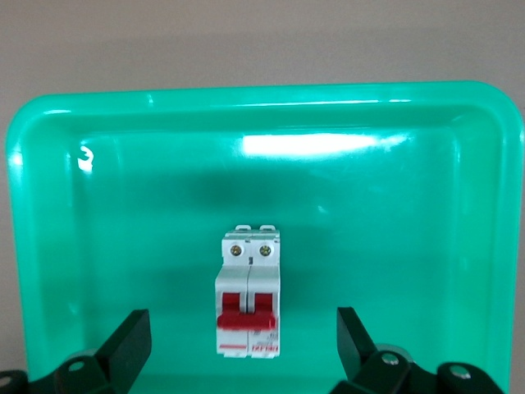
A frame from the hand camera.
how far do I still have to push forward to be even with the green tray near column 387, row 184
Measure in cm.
Approx. 6.8 cm.
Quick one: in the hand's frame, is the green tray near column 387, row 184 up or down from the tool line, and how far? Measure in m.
Up: 0.062 m.
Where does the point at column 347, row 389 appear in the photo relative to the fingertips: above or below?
Below.
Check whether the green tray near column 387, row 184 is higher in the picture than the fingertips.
Yes.
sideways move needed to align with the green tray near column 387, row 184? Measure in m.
Right: 0.099 m.
